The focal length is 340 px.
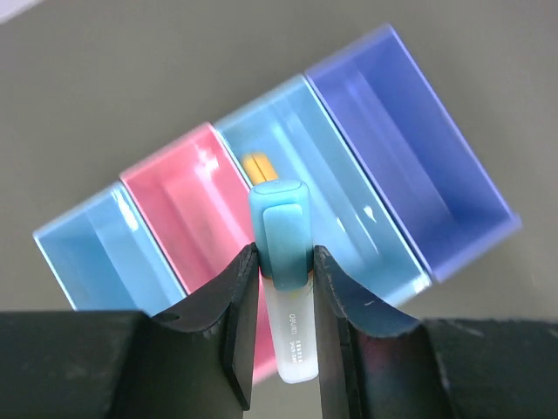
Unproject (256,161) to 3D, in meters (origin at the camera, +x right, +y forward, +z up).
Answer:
(-0.023, 0.289, 0.041)

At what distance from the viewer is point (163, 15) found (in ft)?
1.03

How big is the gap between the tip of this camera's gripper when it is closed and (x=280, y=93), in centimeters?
13.7

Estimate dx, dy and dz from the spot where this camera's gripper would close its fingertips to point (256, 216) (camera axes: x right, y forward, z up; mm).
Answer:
(-11, -20, 17)

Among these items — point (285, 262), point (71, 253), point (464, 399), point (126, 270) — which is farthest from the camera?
point (126, 270)

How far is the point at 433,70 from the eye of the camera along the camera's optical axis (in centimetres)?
31.5

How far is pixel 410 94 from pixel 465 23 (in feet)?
0.41

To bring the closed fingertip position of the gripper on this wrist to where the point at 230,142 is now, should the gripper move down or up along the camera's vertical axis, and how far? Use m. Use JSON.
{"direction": "up", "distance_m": 0.073}

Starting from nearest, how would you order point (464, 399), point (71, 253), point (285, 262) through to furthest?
1. point (464, 399)
2. point (285, 262)
3. point (71, 253)

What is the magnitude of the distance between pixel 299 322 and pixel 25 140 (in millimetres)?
311

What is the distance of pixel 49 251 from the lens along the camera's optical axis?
23.9 centimetres

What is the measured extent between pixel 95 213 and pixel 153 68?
14.7 centimetres

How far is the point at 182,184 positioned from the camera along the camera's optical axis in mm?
304

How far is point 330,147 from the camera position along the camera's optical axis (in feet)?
0.88

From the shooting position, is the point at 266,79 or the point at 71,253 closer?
the point at 71,253

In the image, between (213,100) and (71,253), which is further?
(213,100)

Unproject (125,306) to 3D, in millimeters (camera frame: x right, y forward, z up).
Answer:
(-135, 288, -82)

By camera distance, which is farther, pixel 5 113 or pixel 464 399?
pixel 5 113

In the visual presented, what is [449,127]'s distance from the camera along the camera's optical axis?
244 mm

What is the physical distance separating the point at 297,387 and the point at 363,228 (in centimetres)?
15.3

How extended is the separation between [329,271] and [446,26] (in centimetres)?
31.6

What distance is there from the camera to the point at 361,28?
0.32 meters

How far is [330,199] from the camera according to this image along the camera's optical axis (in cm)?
30.3

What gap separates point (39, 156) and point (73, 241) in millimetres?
102

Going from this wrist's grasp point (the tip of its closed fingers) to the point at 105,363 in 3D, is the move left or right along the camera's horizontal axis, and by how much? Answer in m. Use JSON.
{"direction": "left", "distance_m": 0.018}

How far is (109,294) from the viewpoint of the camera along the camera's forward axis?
10.87 inches

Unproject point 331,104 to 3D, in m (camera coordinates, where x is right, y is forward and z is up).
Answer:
(0.044, 0.309, 0.096)
